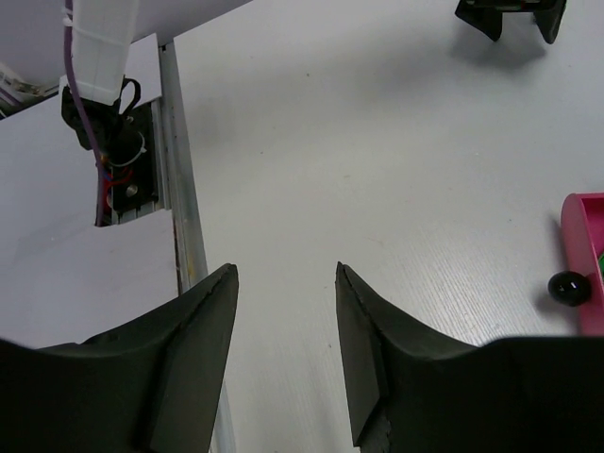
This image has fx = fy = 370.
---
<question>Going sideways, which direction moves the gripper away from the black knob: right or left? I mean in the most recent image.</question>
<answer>left</answer>
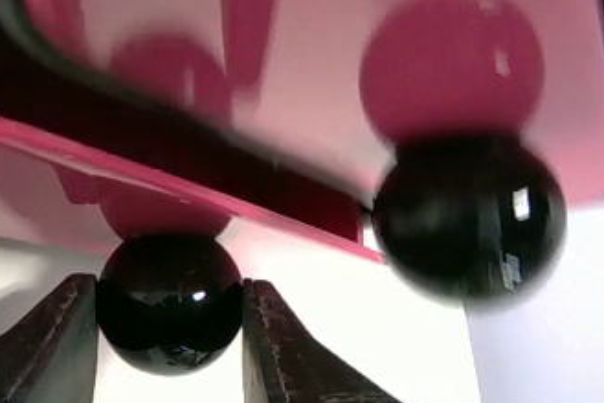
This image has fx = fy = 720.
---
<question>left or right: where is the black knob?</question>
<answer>left</answer>
